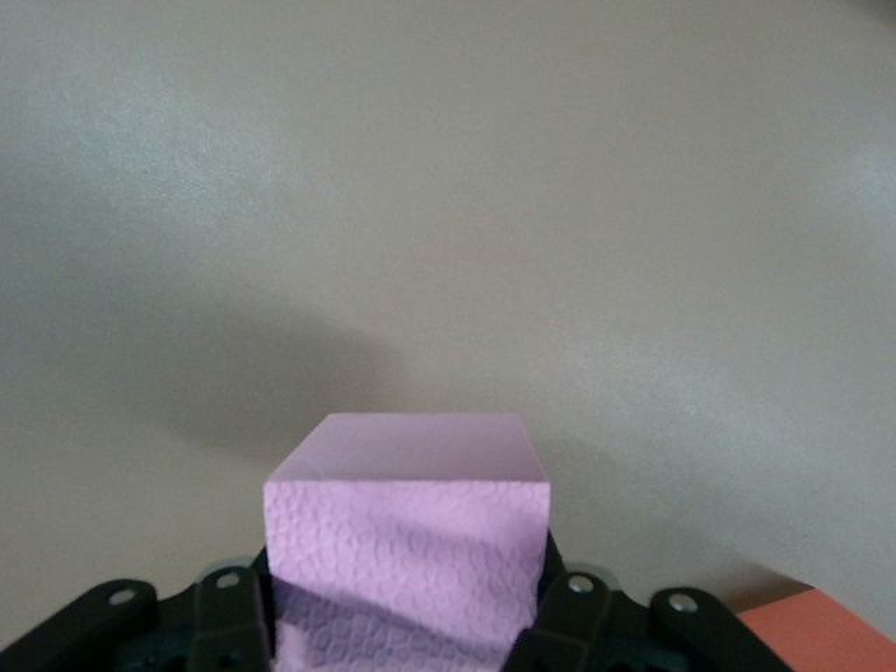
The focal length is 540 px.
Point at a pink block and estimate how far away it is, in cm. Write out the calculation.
Position in the image: (406, 521)
Edges: (268, 543), (545, 543)
Apparent span = 545 - 268 = 277 px
Real span ≈ 6.0 cm
Distance from the camera = focal length * real span / apparent span = 540 * 6.0 / 277 = 11.7 cm
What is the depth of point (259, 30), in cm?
24.9
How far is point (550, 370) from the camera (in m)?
0.269
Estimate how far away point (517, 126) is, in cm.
25.9
